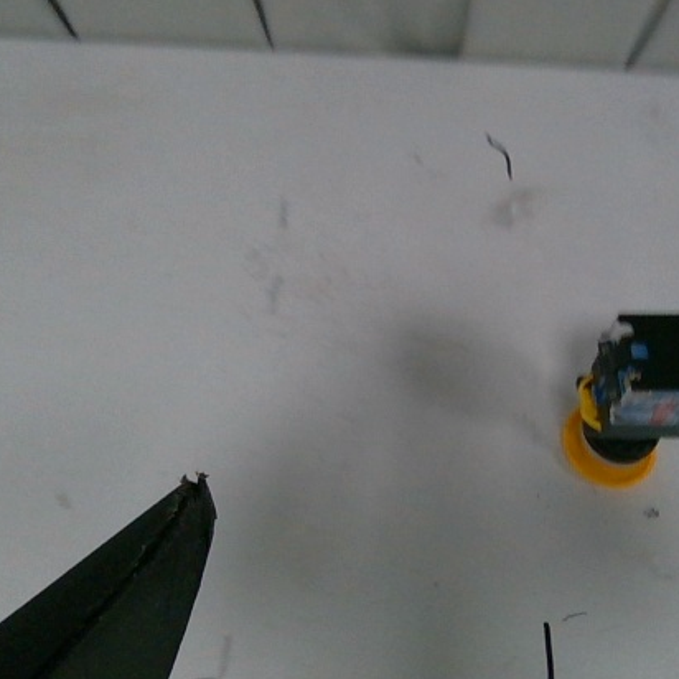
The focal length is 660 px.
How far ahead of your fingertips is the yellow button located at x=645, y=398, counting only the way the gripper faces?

0.109 m ahead.

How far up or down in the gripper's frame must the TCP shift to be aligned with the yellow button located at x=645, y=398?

It's 0.058 m down.

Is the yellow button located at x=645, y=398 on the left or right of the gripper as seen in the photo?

Easy: right.

